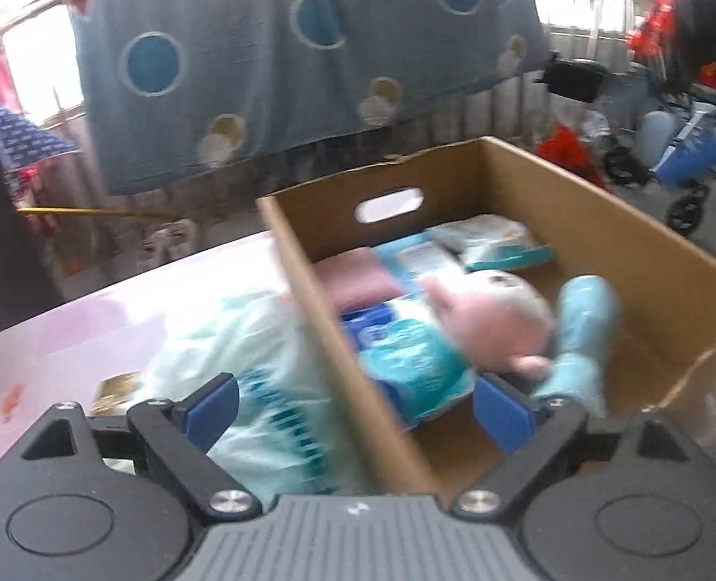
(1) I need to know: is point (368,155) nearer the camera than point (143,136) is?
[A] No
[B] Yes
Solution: [A] No
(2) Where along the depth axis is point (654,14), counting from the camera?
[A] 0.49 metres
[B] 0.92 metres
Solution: [B] 0.92 metres
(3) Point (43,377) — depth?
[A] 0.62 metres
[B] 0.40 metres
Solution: [B] 0.40 metres
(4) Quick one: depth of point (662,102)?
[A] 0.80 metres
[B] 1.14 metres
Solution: [B] 1.14 metres
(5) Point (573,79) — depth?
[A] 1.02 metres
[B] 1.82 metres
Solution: [A] 1.02 metres
